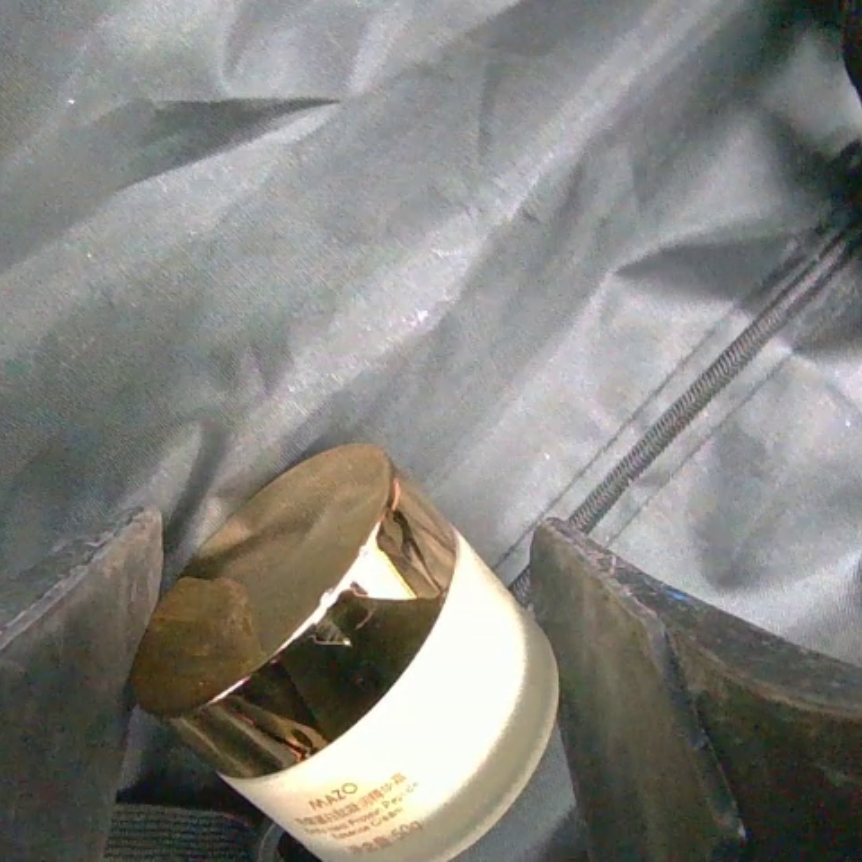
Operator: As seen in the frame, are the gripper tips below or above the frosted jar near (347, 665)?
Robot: In the frame, the gripper tips are above the frosted jar near (347, 665).
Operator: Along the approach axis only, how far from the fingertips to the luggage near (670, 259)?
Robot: Estimated 5.7 cm.
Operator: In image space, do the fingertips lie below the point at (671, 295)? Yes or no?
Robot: Yes.
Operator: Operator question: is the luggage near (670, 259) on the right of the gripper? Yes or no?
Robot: Yes
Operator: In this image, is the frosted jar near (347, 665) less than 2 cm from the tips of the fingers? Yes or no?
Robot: No
